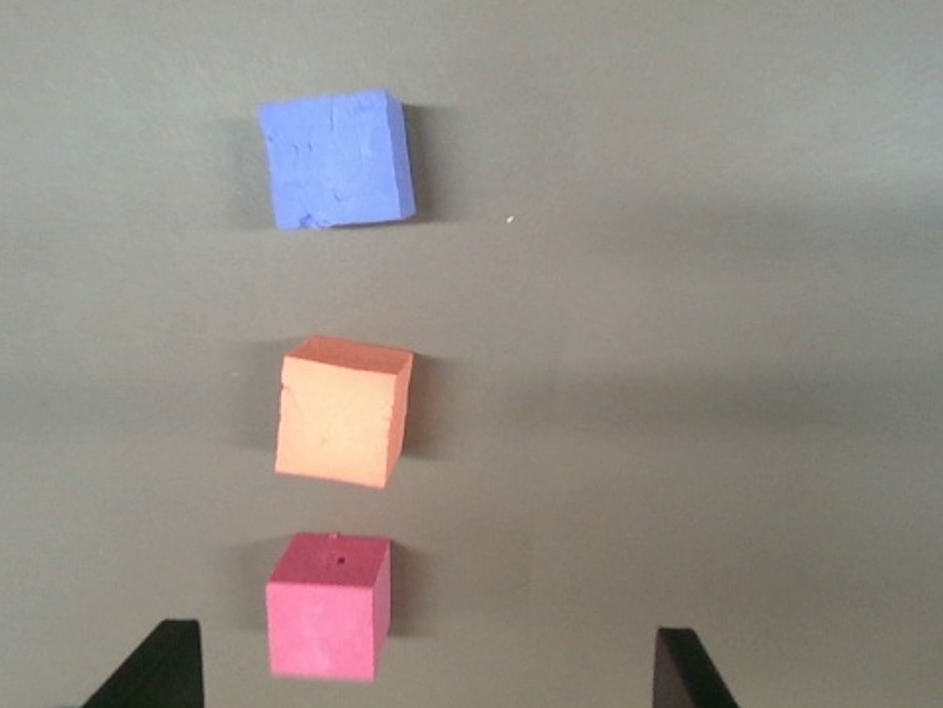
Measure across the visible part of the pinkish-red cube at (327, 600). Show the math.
Physical span ≈ 8.4 cm
Edge pixels: (323, 680), (332, 533)
Span in the image = sqrt((332 - 323)^2 + (680 - 533)^2) = 147 px
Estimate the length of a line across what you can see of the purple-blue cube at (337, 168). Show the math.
Physical span ≈ 6.0 cm
Edge pixels: (329, 95), (345, 227)
Span in the image = sqrt((345 - 329)^2 + (227 - 95)^2) = 133 px
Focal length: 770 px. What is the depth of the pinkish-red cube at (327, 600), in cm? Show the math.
Distance from the camera = focal length * physical span / span in the image = 770 * 8.4 / 147 = 44.0 cm
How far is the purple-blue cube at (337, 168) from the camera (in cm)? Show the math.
Distance from the camera = focal length * physical span / span in the image = 770 * 6.0 / 133 = 34.7 cm
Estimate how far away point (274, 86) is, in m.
0.407
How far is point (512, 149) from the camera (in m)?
0.411
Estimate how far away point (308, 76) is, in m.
0.405
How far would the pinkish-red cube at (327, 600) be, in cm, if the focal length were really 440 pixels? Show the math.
Distance from the camera = focal length * physical span / span in the image = 440 * 8.4 / 147 = 25.1 cm
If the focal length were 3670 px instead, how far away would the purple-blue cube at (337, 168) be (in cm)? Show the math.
Distance from the camera = focal length * physical span / span in the image = 3670 * 6.0 / 133 = 165.6 cm
